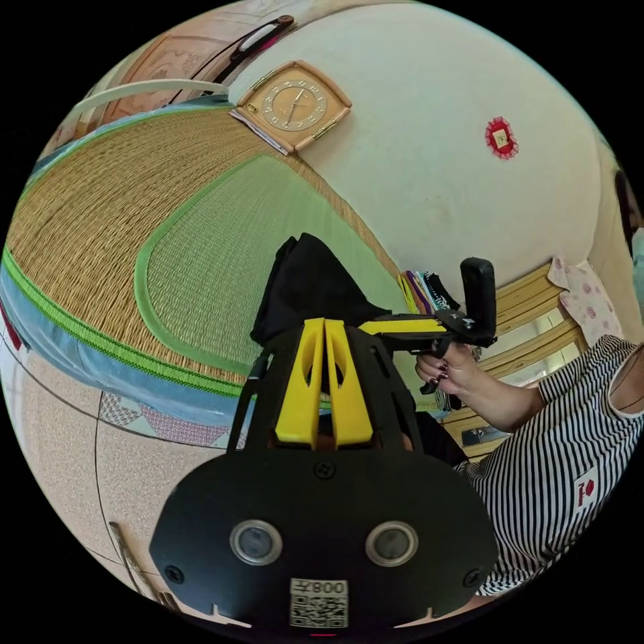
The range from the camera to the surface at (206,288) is 24.9 cm.
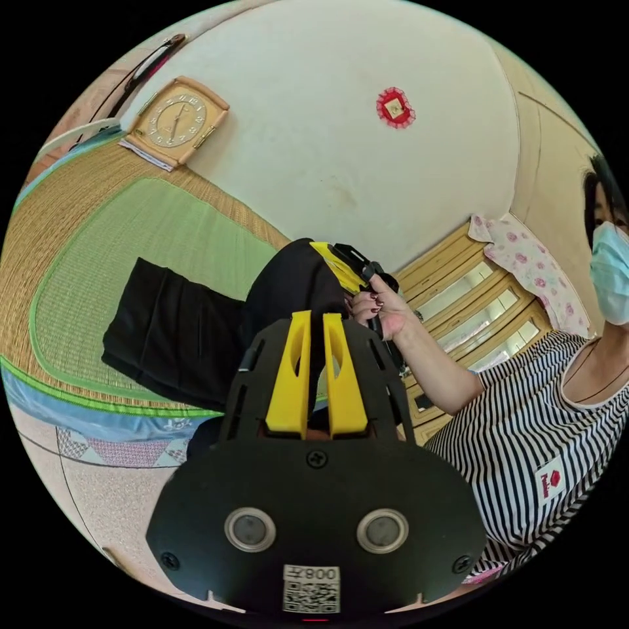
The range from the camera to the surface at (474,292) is 169.6 cm.
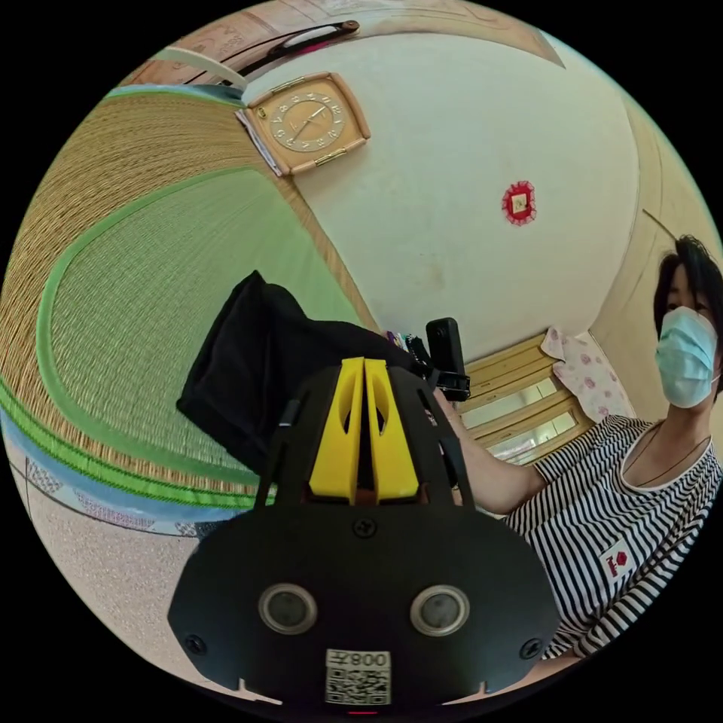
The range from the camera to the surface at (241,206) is 37.8 cm.
